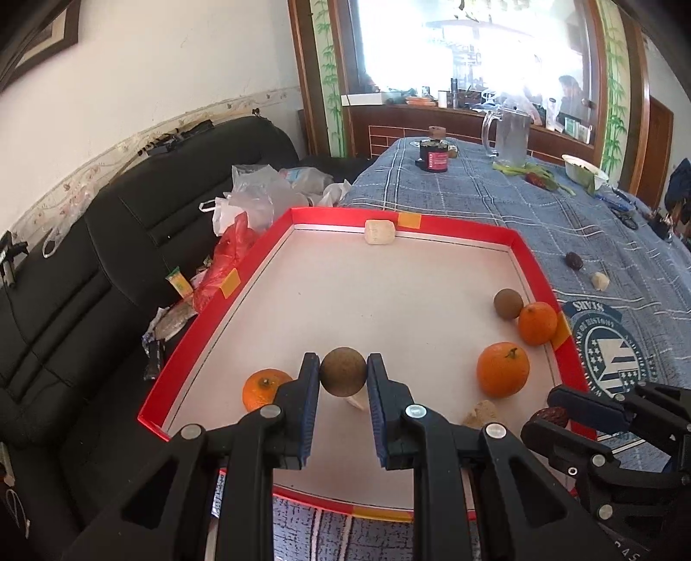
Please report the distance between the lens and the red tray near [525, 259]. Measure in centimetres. 21.7
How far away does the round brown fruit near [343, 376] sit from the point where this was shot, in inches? 4.2
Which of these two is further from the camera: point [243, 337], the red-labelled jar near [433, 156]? red-labelled jar near [433, 156]
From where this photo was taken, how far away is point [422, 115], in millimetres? 923
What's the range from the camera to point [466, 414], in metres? 0.131
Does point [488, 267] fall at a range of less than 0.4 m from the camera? yes
